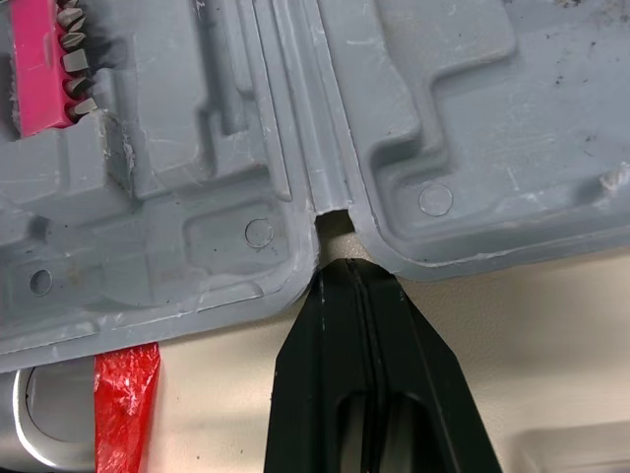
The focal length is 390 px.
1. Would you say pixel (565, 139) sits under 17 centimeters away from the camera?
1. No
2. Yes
2. Yes
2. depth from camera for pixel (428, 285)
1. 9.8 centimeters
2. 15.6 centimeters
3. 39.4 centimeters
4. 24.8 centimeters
1. 9.8 centimeters
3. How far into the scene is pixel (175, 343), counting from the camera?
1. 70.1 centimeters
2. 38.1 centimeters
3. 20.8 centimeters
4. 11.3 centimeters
4. 11.3 centimeters
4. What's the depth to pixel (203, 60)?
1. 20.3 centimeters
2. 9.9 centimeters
2. 9.9 centimeters
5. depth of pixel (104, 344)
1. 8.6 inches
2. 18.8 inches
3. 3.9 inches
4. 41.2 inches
3. 3.9 inches
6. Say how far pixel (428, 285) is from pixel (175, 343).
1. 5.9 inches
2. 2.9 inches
2. 2.9 inches
